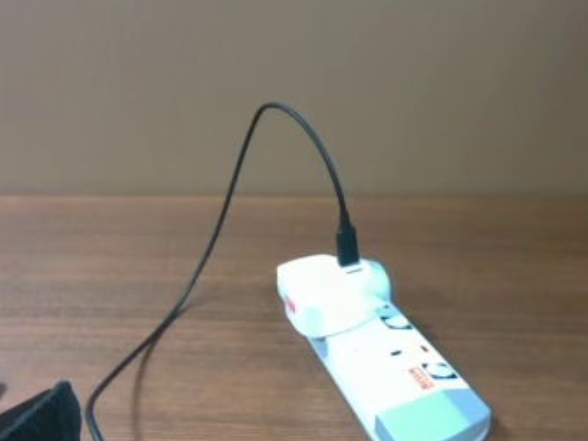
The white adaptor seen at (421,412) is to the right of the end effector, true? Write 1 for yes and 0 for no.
1
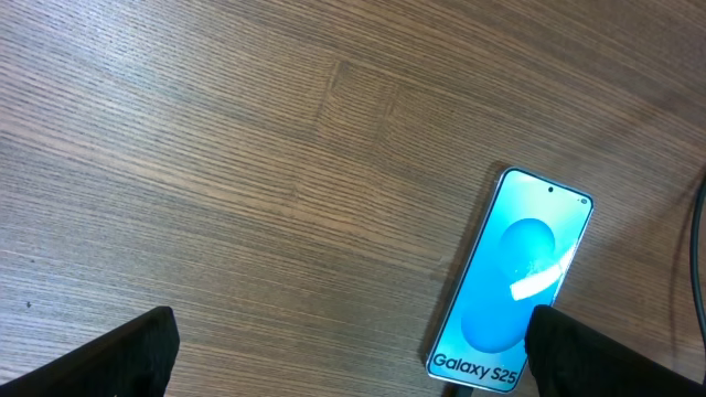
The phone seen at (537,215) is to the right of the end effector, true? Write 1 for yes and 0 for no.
1
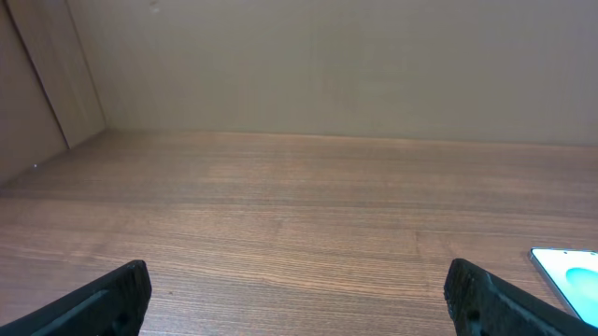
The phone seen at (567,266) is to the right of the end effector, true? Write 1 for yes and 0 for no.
1
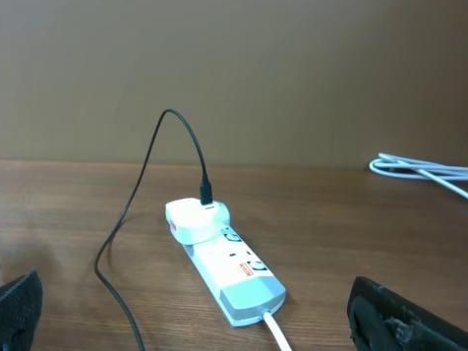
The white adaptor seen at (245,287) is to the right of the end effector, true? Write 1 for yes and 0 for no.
1
